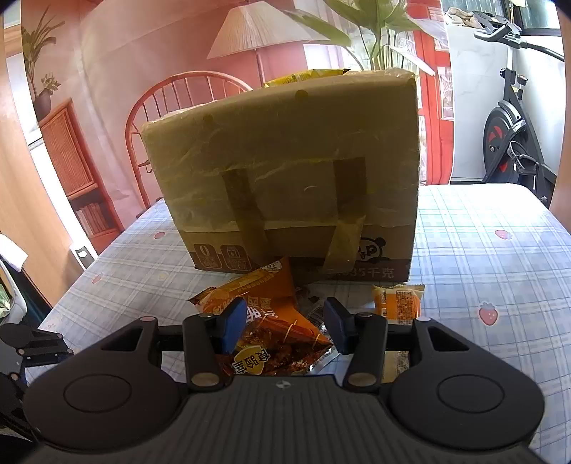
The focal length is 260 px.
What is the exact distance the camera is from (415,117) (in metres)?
0.175

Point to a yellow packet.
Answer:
(306, 76)

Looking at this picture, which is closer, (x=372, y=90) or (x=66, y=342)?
(x=372, y=90)

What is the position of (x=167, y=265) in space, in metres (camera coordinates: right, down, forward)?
(-0.187, 0.046, 0.407)

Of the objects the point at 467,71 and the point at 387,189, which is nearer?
the point at 387,189

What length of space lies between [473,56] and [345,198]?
159.4 centimetres

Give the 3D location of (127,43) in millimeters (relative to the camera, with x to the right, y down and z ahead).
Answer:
(-384, -482, 445)

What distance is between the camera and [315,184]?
0.233 m

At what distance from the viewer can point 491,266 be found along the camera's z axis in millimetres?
254

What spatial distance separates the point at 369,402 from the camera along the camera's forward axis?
0.155ft

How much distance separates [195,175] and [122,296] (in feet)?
0.810

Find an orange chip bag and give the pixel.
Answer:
[264, 285]

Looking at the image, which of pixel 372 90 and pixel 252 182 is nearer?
pixel 372 90

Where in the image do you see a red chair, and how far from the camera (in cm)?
(178, 93), 53.9 cm

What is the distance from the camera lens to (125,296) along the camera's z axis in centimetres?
36.0

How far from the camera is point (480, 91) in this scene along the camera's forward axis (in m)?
1.048

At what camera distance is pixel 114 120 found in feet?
1.843

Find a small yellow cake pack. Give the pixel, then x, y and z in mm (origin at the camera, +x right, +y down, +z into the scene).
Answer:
(398, 302), at (107, 60, 224)

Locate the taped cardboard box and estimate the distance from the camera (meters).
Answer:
(285,178), 0.238 meters

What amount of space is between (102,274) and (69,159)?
47.2 cm

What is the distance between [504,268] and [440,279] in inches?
3.80

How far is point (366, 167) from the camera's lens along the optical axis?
211 millimetres
